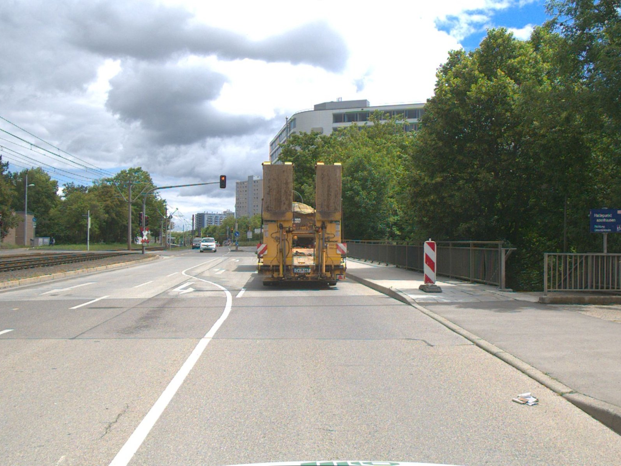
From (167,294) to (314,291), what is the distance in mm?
4125

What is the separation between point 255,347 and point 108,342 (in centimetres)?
216

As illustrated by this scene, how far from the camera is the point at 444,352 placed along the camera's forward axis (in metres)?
8.39

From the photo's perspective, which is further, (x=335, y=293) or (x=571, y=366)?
(x=335, y=293)

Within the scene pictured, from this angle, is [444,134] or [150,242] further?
[150,242]

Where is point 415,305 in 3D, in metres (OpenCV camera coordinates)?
(2.28, 1.49, 13.57)

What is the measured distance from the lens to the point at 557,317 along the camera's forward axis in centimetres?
1147

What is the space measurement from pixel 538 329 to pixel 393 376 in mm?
3943

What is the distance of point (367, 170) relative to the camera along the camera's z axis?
178 feet

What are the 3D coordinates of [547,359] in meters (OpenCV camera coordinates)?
(2.85, 1.45, 7.52)

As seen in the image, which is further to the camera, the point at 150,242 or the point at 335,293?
the point at 150,242

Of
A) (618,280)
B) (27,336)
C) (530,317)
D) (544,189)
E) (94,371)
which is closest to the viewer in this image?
(94,371)

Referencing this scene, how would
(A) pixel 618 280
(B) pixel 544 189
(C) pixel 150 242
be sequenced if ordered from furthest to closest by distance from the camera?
(C) pixel 150 242, (B) pixel 544 189, (A) pixel 618 280

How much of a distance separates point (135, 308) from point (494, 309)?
750cm

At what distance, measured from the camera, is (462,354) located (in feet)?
27.1

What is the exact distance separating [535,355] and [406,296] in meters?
6.86

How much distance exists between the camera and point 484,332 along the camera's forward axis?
9.69 metres

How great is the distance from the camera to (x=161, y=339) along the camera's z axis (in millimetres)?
9231

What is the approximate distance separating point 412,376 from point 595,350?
2.80 m

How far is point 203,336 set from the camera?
9.65 meters

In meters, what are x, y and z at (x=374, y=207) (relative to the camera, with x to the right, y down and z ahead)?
(5.51, -2.11, 53.80)

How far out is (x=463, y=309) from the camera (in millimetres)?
12710

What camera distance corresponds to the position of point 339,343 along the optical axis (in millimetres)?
9028
